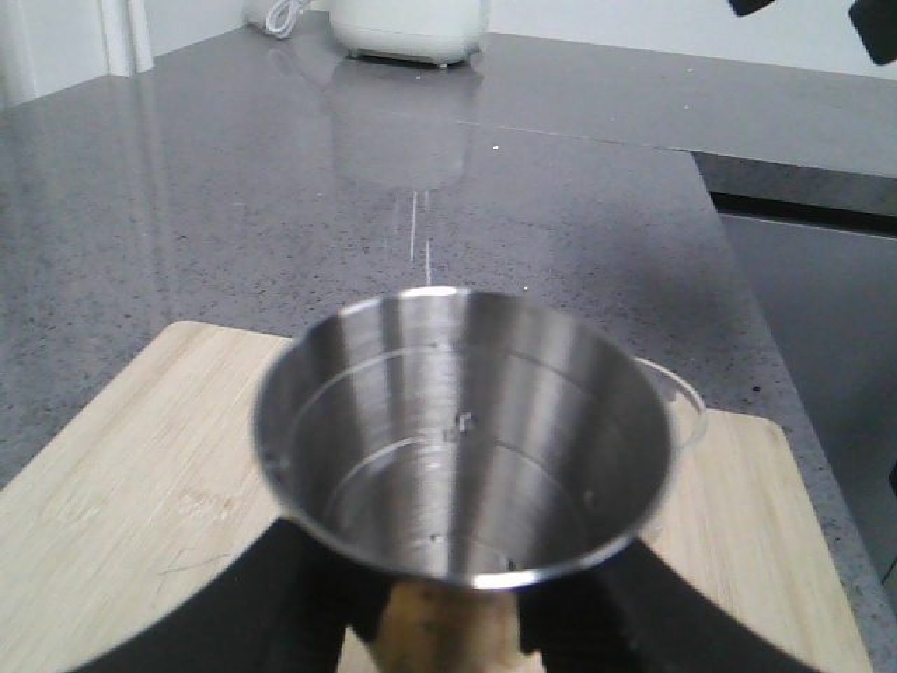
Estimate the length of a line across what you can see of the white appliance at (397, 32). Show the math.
True size ≈ 20.2 cm
Opposite edges: (334, 32), (484, 32)
Size in pixels = 484 − 334 = 150 px
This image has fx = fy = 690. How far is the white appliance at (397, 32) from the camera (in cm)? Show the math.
Depth = focal length × true size ÷ size in pixels = 690 × 20.2 ÷ 150 = 92.9 cm
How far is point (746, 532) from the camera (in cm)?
24.1
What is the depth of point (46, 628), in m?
0.192
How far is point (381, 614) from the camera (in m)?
0.081
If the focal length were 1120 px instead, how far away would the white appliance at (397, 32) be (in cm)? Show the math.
Depth = focal length × true size ÷ size in pixels = 1120 × 20.2 ÷ 150 = 150.8 cm
